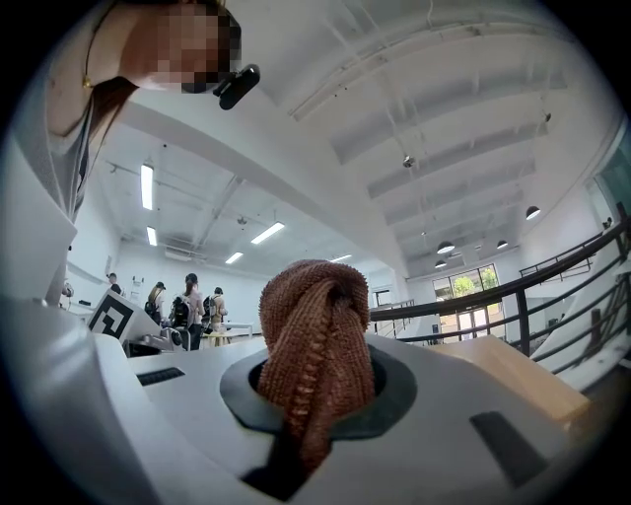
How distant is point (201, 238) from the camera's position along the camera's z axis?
14.213 feet

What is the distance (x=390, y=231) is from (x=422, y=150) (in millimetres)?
2991

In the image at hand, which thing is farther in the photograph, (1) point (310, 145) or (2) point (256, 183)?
(1) point (310, 145)

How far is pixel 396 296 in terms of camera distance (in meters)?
5.340

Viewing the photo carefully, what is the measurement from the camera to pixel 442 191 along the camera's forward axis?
3.260 metres

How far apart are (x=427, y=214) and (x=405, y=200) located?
3.549 feet

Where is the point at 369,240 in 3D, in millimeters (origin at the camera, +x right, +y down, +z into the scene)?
(1016, -297, 2906)

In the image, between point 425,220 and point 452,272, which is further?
point 452,272

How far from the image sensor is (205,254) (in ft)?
16.316

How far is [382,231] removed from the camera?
3.925m

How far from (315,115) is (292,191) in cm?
154.1

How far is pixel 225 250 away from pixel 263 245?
166.5cm

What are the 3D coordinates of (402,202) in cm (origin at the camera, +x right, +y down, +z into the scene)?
(243.5, -151.6, 387.2)

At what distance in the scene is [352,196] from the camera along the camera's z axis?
2.648 metres

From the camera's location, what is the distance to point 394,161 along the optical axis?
2.702 meters

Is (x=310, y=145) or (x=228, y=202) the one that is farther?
(x=228, y=202)

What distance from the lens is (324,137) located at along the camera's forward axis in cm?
218.5
